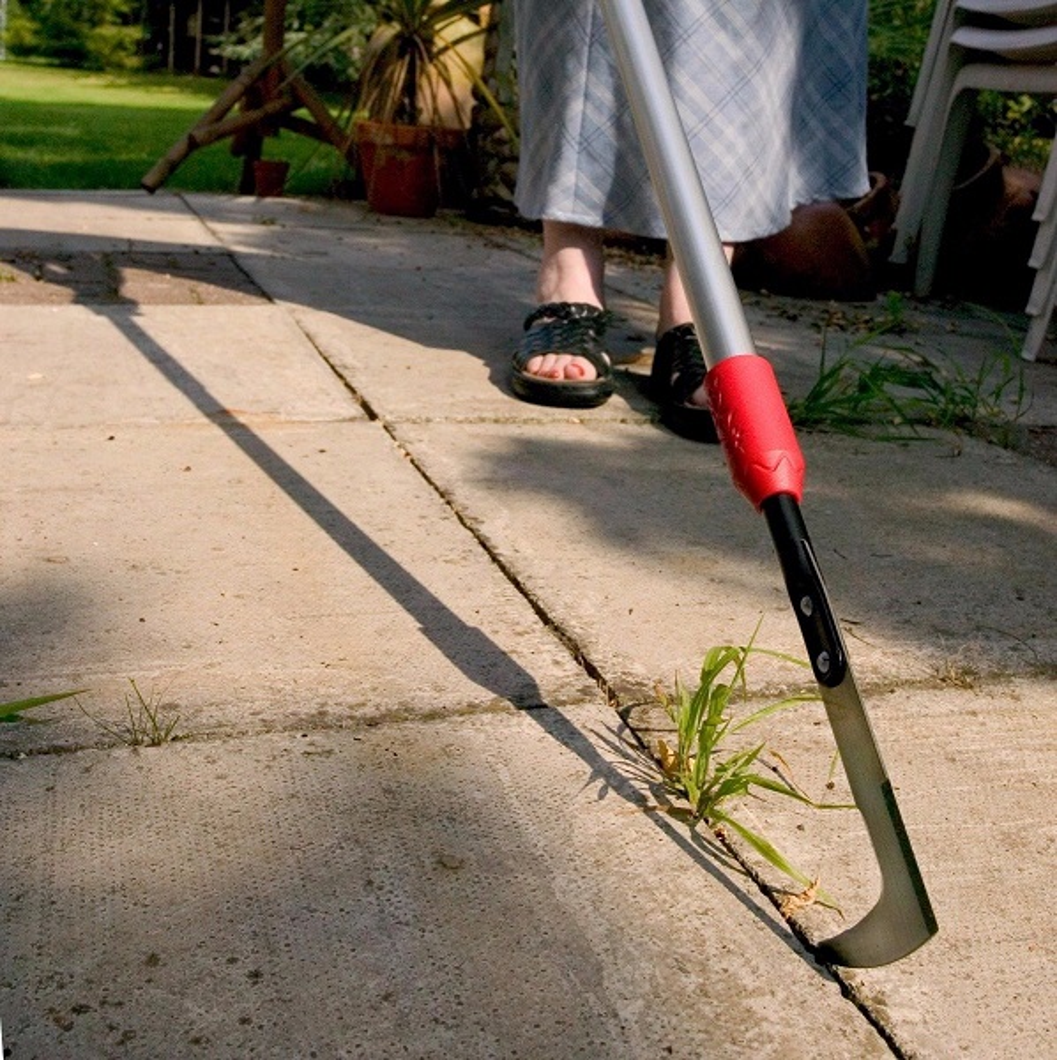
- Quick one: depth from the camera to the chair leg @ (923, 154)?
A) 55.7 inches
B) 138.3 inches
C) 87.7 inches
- B) 138.3 inches
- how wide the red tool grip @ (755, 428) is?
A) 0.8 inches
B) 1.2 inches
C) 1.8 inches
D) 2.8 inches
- C) 1.8 inches
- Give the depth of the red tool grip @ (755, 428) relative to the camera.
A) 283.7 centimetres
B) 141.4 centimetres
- B) 141.4 centimetres
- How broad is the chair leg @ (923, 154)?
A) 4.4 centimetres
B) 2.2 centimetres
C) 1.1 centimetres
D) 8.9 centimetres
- A) 4.4 centimetres
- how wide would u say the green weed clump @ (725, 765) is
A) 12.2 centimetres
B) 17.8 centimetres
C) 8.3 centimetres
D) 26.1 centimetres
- A) 12.2 centimetres
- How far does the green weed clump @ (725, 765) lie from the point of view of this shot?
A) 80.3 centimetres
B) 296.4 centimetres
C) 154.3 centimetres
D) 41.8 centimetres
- C) 154.3 centimetres
